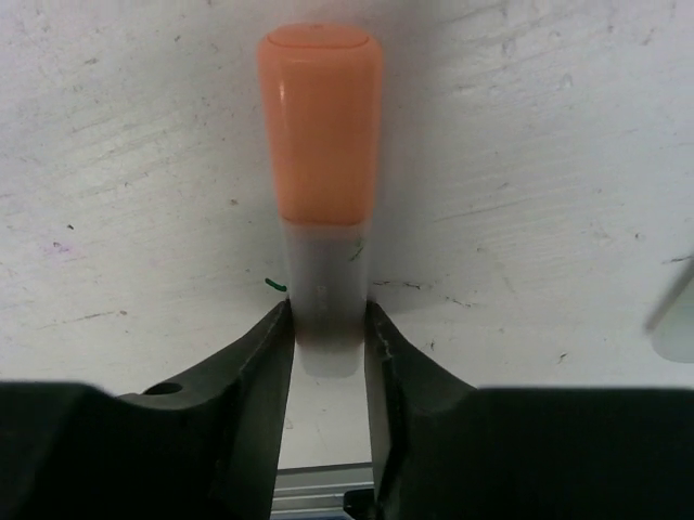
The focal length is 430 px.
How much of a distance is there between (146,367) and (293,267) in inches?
4.16

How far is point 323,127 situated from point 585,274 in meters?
0.097

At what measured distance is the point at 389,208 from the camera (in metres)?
0.117

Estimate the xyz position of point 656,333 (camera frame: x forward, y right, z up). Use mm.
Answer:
(150, 110, -24)

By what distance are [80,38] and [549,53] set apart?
99 mm

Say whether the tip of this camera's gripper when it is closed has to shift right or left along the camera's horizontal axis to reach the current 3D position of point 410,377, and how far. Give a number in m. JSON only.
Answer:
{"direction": "right", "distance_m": 0.019}

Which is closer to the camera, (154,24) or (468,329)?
(154,24)

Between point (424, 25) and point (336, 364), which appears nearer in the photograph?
point (424, 25)

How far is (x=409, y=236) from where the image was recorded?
124 millimetres

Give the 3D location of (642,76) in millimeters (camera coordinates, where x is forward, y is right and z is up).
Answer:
(90, 63, 41)

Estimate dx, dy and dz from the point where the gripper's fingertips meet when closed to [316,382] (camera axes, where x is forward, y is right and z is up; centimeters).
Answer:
(3.5, -0.7, -3.4)

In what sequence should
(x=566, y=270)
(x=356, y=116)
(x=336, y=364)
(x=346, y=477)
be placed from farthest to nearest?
(x=346, y=477) → (x=336, y=364) → (x=566, y=270) → (x=356, y=116)

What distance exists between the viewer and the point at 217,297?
0.483 ft

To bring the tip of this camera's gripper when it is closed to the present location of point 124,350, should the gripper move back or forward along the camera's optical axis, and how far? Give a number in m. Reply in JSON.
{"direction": "forward", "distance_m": 0.024}

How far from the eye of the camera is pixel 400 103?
0.317 feet

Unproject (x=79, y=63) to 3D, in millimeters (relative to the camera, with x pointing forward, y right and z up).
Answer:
(93, -60, 45)

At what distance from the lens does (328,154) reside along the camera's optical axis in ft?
0.293

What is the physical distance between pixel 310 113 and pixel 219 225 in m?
0.055

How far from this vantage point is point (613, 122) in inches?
3.84

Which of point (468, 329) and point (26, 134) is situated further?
point (468, 329)

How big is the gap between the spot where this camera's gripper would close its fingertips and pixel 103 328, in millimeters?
90

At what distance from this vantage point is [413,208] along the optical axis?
11.7 centimetres

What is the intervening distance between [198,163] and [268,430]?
0.069m

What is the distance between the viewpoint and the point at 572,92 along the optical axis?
3.66 inches

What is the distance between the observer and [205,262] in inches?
5.33

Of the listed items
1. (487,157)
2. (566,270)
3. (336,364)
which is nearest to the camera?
(487,157)

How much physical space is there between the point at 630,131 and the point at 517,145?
26 millimetres
